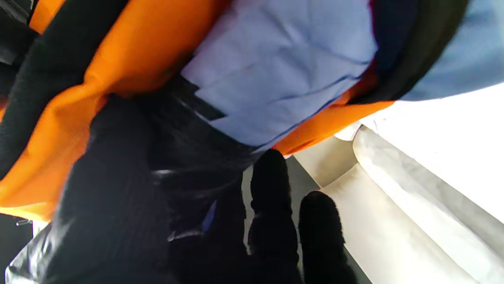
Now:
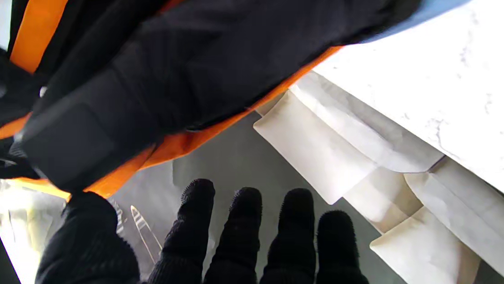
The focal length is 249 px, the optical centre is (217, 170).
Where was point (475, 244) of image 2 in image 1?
out of view
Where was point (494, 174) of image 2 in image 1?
out of view
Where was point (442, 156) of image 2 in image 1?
out of view
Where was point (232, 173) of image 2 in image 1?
hidden
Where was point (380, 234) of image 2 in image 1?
out of view
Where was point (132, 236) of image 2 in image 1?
out of view
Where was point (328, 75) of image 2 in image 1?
[423, 159]
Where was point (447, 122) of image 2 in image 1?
out of view
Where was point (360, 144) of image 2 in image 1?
[454, 251]
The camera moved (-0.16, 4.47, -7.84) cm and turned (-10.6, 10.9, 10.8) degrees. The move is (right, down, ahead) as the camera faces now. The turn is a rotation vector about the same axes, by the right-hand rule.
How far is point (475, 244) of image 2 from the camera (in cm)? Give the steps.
Same point in image 1: out of view, so can't triangulate
Depth ≈ 49.7 cm
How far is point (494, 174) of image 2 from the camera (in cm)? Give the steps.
Same point in image 1: out of view, so can't triangulate
Depth ≈ 31.6 cm
